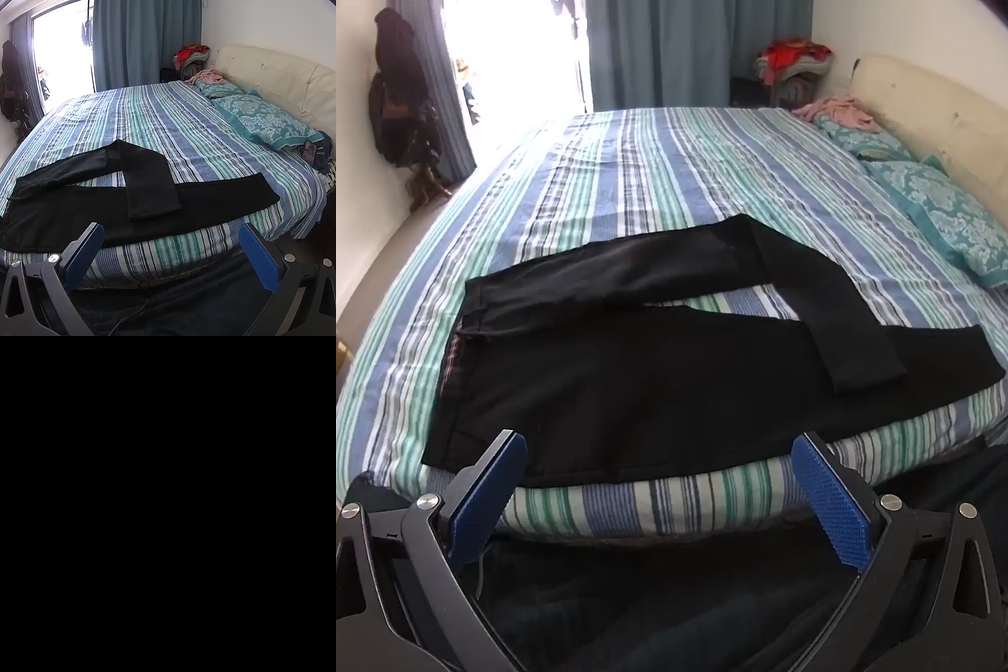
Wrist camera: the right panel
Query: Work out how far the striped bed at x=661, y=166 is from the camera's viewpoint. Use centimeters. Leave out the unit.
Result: 80.6
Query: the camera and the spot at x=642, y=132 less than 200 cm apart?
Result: Yes
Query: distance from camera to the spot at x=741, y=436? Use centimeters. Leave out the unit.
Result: 31.3
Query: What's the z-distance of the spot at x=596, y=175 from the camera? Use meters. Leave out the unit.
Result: 0.768
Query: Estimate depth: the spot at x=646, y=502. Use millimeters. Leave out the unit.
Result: 276
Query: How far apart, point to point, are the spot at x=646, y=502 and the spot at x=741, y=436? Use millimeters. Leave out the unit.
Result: 118
